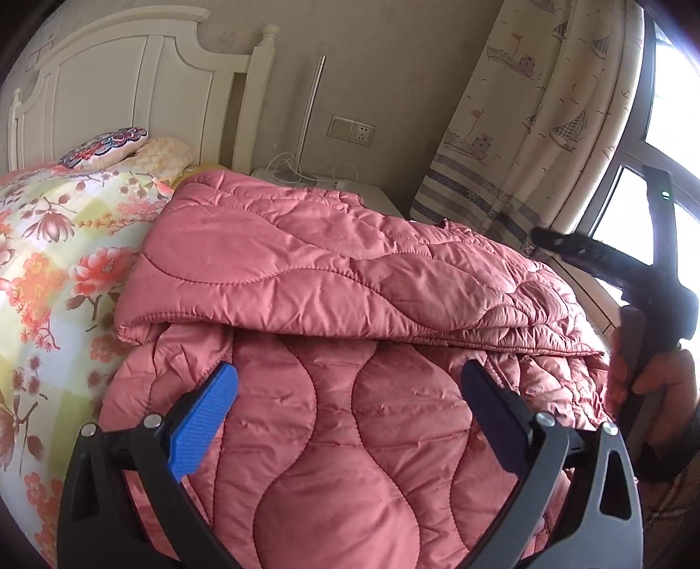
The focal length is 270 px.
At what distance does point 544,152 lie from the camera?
0.53 meters

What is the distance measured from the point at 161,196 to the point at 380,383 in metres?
0.37

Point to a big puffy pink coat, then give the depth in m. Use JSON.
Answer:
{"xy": [332, 306], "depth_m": 0.151}

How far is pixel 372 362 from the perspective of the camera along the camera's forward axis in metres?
0.16

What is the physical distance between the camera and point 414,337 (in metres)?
0.17

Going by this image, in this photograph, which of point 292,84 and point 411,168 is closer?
point 292,84

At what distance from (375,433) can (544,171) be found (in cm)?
78.4

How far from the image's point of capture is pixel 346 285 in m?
0.16

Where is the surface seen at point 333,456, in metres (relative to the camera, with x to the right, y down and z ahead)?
(-0.007, 0.078, 0.108)

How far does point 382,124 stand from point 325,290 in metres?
1.08

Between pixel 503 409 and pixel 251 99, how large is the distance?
1080 mm

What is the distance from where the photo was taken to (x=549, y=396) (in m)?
0.17

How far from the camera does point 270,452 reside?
0.10 metres

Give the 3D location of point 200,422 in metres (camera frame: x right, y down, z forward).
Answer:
(-0.050, 0.045, 0.072)

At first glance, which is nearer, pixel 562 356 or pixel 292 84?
pixel 562 356

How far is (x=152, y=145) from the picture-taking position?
2.089 ft

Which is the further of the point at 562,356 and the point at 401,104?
the point at 401,104

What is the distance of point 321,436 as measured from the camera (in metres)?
0.12
